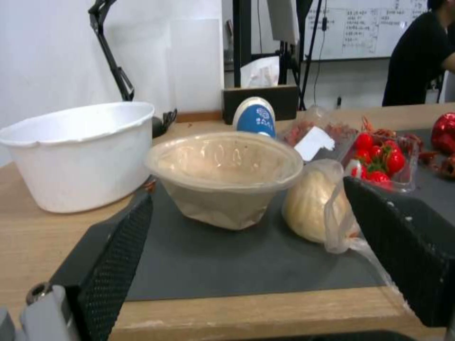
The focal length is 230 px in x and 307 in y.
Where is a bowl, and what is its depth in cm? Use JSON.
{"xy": [222, 187], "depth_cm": 21.9}
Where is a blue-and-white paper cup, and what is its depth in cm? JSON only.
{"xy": [255, 114], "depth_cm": 42.8}
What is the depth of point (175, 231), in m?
0.287
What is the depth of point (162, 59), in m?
0.743
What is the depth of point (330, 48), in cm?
243.5
